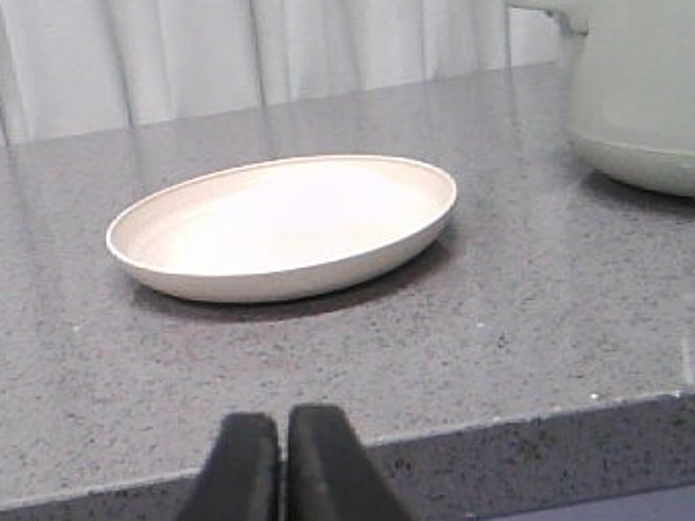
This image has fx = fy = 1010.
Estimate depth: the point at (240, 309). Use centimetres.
It's about 51.0 centimetres away.
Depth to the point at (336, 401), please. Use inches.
16.2 inches from the camera.
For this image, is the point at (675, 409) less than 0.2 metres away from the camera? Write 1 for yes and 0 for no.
0
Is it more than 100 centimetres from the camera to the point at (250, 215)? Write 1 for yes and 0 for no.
0
